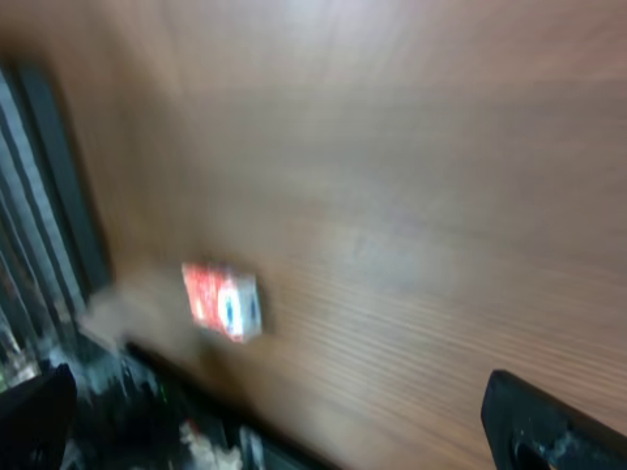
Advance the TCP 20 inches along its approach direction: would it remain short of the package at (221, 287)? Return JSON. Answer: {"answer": false}
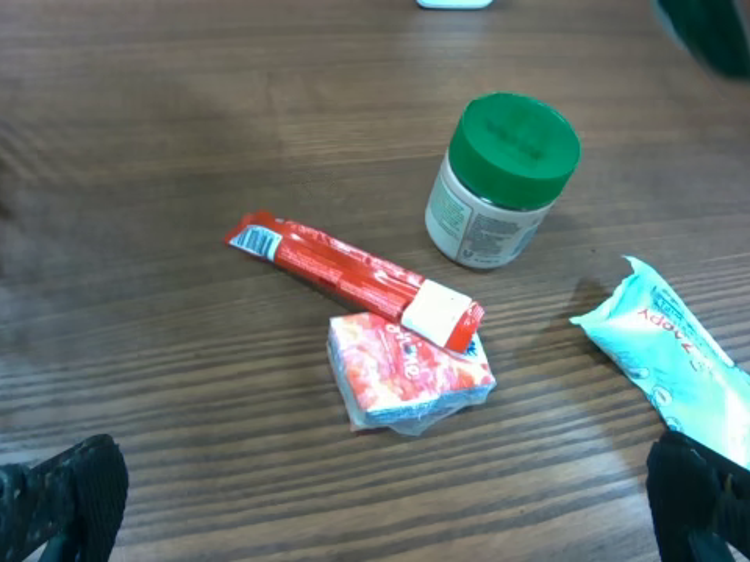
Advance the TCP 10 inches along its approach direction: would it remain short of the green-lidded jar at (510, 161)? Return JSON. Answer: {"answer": false}
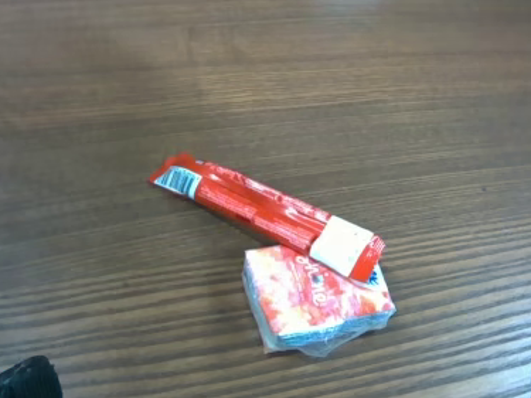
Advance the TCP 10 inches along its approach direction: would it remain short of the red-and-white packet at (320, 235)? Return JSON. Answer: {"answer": false}
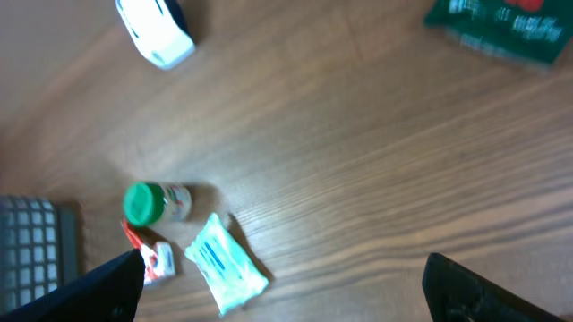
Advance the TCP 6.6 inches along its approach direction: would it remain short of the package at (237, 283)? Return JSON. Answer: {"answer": true}
